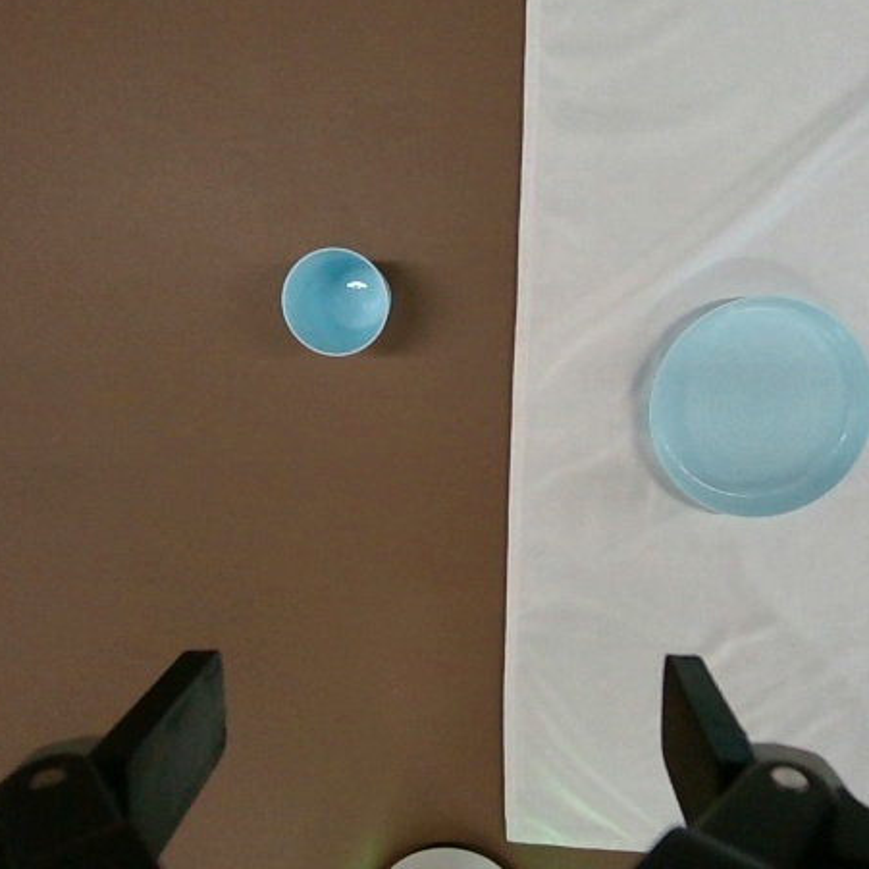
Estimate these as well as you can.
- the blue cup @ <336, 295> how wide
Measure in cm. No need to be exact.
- 8 cm
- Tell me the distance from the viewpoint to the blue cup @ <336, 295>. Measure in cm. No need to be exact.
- 60 cm
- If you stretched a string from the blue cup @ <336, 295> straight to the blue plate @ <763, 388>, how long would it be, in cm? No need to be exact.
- 36 cm
